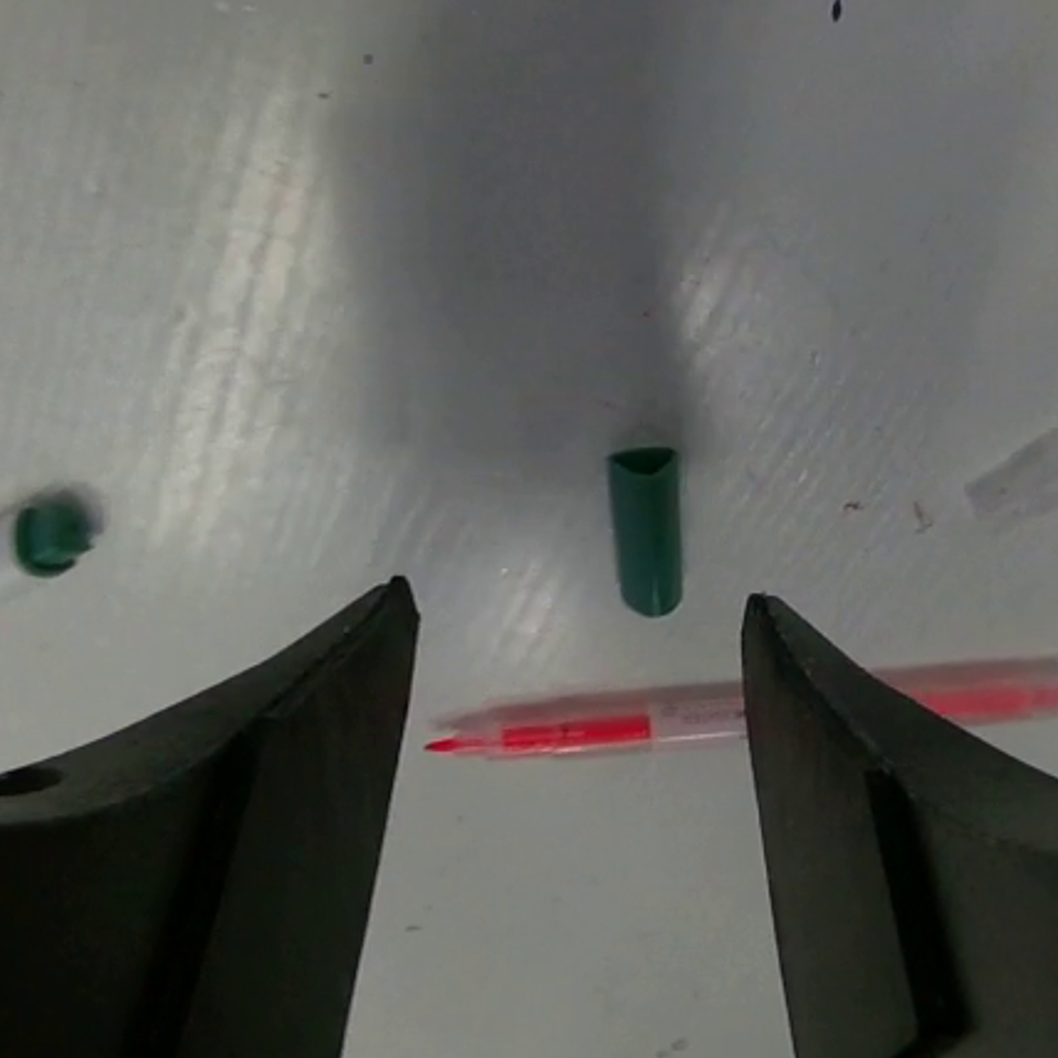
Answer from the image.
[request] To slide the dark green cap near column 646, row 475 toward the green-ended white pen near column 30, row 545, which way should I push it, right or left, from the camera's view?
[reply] Left.
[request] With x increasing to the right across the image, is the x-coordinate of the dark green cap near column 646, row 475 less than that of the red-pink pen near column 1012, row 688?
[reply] Yes.
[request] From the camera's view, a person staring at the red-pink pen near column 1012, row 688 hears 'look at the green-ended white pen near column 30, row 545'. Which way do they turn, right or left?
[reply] Left.
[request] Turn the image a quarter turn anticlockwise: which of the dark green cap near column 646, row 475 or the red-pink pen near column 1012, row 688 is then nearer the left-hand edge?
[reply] The dark green cap.
